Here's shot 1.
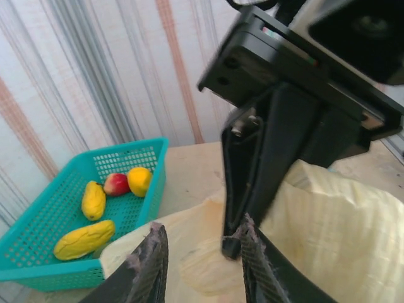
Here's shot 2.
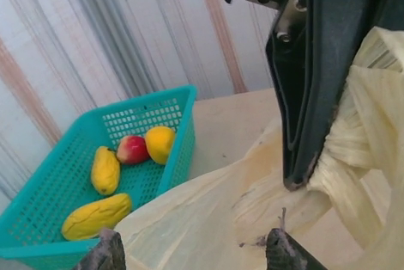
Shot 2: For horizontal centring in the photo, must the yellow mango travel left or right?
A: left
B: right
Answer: B
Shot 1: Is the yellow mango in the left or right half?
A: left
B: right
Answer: A
